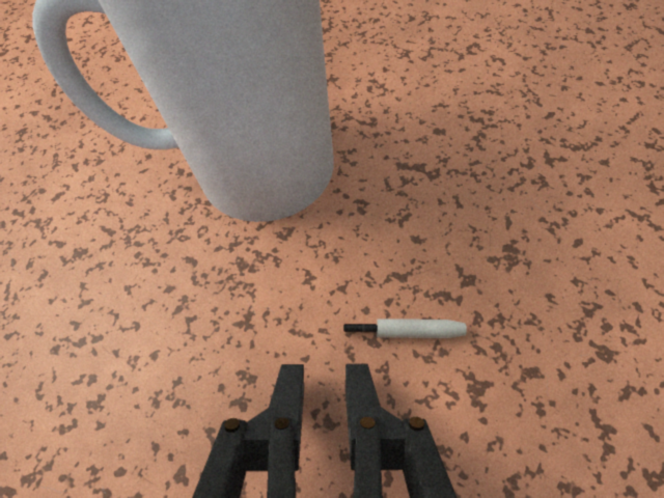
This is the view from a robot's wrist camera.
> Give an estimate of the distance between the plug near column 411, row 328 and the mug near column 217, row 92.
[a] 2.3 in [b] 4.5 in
[b] 4.5 in
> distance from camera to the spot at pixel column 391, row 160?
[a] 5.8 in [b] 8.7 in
[b] 8.7 in
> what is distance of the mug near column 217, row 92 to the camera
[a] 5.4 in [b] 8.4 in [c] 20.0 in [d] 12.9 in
[a] 5.4 in
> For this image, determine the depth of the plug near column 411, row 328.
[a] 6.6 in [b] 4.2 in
[a] 6.6 in
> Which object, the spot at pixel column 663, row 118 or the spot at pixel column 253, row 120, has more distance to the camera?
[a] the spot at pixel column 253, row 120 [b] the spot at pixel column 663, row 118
[b] the spot at pixel column 663, row 118
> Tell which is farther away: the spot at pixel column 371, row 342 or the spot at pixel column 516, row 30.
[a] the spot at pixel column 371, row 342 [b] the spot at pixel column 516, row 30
[b] the spot at pixel column 516, row 30
